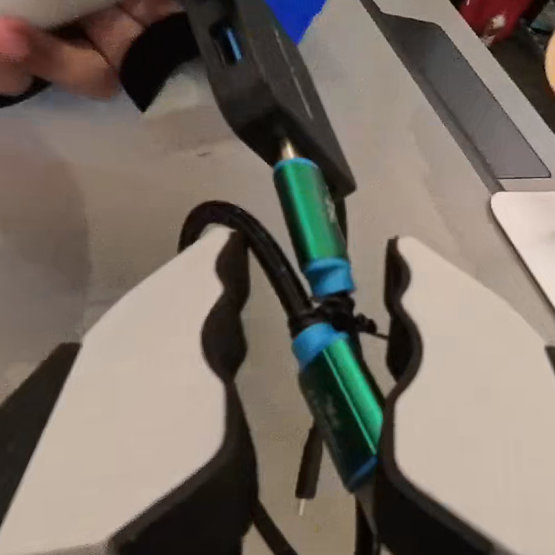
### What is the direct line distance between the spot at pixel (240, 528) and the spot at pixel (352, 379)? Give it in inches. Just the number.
1.4

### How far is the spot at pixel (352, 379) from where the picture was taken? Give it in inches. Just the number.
4.0

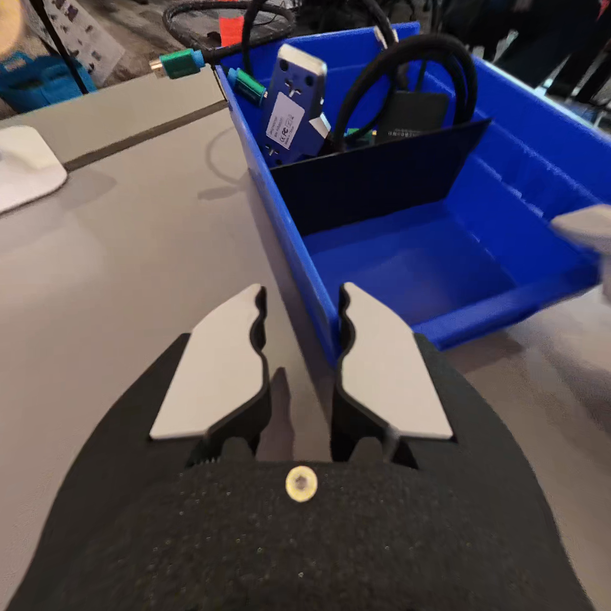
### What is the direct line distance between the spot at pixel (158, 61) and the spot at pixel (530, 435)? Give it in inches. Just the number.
15.3

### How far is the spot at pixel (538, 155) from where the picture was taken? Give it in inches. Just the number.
7.7

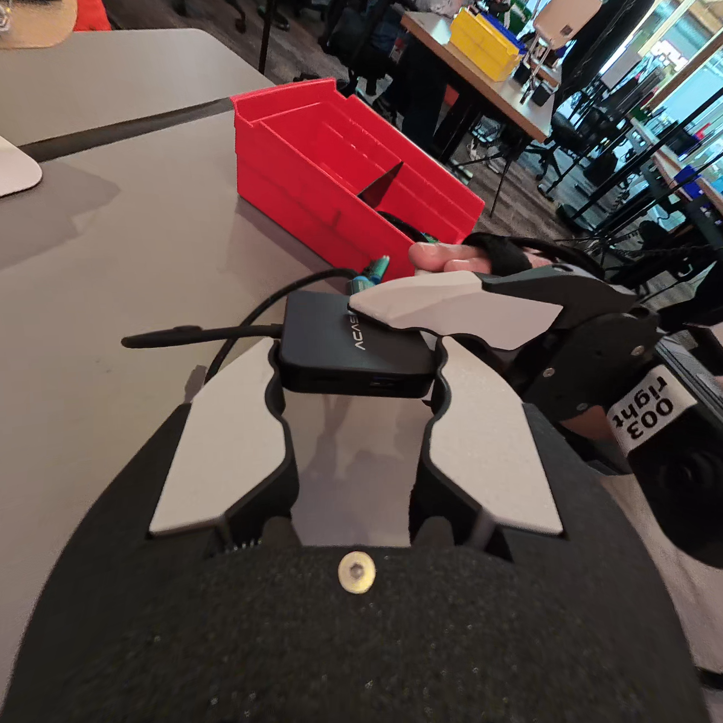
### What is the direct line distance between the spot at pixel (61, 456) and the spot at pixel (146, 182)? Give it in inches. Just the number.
11.6

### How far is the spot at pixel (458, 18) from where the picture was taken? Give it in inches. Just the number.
47.8

